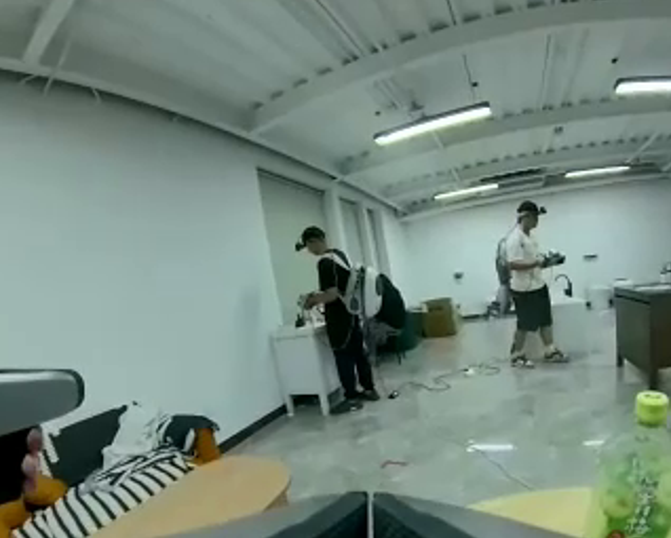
Does pixel (484, 62) sit beyond the 4 feet mark from the camera?
=> yes
Order the bottle at (644, 482) and pixel (418, 269) by distance to the camera: which is closest? Tell me briefly.
=> The bottle at (644, 482), by the look of it.
Can you tell me whether pixel (296, 334) or pixel (484, 161) is closer to the camera? Answer in a sentence.
=> Pixel (296, 334) sits closer.
For this image, determine the depth of pixel (404, 224). I need it in feet. Tell me briefly.
=> Approximately 18.3 feet.
Find the distance between pixel (484, 161) and the bottle at (644, 482). I need it in feet. Tell me briefly.
=> Around 18.1 feet.
Work out how far pixel (484, 62) is from pixel (418, 269). I need it in feet. Answer in a sentence.
=> The distance is about 11.5 feet.
Work out how much farther pixel (556, 178) lies from the camera than pixel (298, 275) does. I need it in feet. Answer in a sentence.
=> Pixel (556, 178) sits 3.2 feet further back.
